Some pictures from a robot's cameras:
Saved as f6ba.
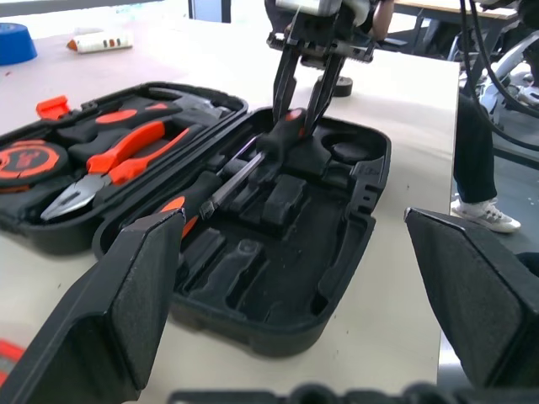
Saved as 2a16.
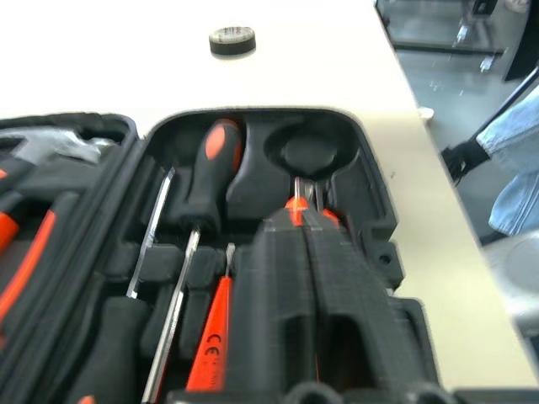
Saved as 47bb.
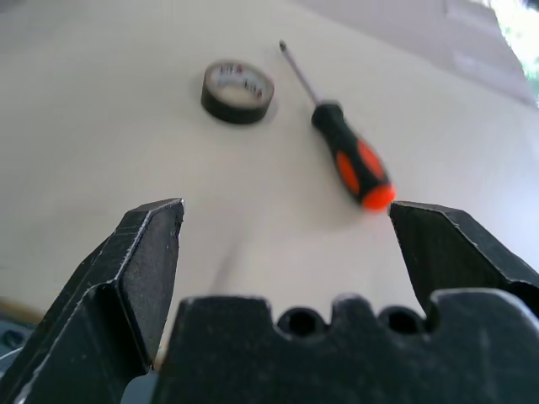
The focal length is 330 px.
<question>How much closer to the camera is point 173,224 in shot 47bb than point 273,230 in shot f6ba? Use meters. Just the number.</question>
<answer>0.125</answer>
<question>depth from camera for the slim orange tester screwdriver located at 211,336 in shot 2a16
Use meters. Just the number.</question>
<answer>0.130</answer>
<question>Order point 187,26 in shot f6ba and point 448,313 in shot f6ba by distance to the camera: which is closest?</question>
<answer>point 448,313 in shot f6ba</answer>
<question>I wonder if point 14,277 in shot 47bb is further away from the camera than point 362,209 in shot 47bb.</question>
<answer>Nope</answer>
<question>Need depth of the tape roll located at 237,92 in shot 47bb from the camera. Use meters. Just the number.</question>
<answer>0.237</answer>
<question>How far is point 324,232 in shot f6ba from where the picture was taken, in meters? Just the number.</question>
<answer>0.227</answer>
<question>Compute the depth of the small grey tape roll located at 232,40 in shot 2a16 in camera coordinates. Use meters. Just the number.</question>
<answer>0.356</answer>
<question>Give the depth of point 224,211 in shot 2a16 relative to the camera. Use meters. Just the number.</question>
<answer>0.177</answer>
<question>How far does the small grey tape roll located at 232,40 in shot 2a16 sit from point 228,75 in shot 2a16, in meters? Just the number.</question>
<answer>0.055</answer>
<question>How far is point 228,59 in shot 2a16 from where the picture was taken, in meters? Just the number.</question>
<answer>0.356</answer>
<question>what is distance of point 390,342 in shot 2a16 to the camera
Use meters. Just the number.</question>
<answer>0.062</answer>
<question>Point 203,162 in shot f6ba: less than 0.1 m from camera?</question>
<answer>Nope</answer>
